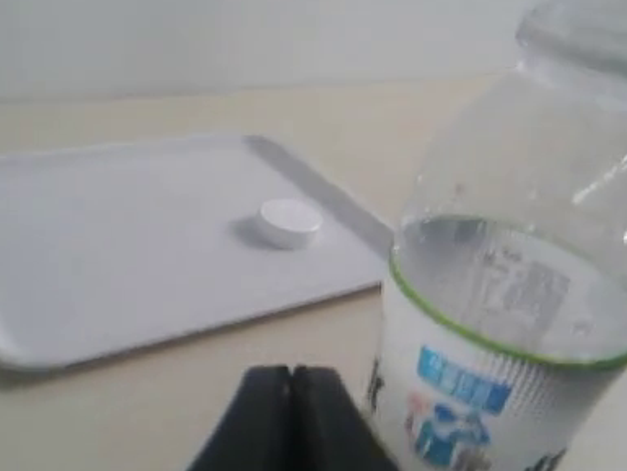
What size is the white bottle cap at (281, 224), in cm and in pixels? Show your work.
Real size ≈ 4.2 cm
Edges: (256, 224), (321, 224)
Size in the image = 321 - 256 = 65 px
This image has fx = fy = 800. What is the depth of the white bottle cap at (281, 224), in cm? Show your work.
Distance from the camera = focal length × real size / size in the image = 800 × 4.2 / 65 = 51.7 cm
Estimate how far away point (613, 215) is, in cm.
19.3
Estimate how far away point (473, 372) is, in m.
0.20
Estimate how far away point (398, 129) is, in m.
0.70
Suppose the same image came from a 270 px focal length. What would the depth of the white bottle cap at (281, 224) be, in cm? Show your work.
Distance from the camera = focal length × real size / size in the image = 270 × 4.2 / 65 = 17.4 cm
